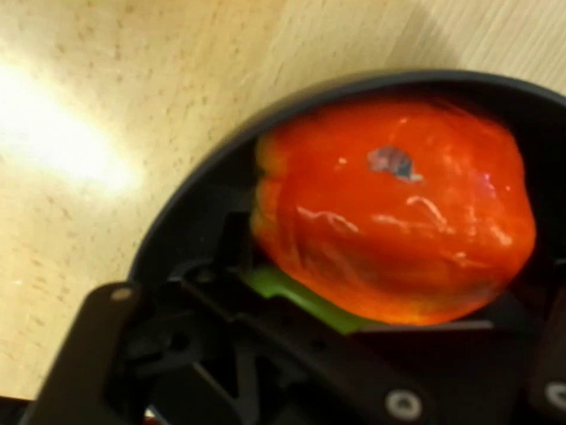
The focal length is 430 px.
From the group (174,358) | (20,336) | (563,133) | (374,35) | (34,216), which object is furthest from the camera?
(20,336)

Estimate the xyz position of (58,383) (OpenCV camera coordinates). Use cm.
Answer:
(-3.9, 3.0, 7.9)

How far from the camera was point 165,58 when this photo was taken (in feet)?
0.501

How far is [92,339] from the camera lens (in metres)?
0.089

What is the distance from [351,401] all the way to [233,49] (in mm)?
125

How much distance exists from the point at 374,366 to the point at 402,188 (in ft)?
0.179

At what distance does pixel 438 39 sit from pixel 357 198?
8.2 cm

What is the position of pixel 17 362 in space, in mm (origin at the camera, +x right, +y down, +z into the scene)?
(-128, 73, 218)

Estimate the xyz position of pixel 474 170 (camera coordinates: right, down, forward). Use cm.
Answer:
(5.2, -1.1, 11.4)

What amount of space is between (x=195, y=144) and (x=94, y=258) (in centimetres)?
7.0

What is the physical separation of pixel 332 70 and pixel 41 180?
0.118 meters

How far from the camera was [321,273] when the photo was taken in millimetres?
122

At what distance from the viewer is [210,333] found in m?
0.107

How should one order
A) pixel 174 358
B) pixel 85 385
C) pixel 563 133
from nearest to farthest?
pixel 85 385, pixel 174 358, pixel 563 133

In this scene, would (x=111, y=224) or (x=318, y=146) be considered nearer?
(x=318, y=146)

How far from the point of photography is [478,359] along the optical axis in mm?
82

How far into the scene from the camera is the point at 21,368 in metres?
0.221

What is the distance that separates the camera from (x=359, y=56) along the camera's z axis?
0.517 ft

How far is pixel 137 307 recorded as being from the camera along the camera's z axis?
9.9cm

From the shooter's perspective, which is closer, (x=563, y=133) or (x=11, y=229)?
(x=563, y=133)

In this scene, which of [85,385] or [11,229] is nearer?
[85,385]

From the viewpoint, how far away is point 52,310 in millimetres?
204

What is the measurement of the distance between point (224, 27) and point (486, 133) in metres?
0.092
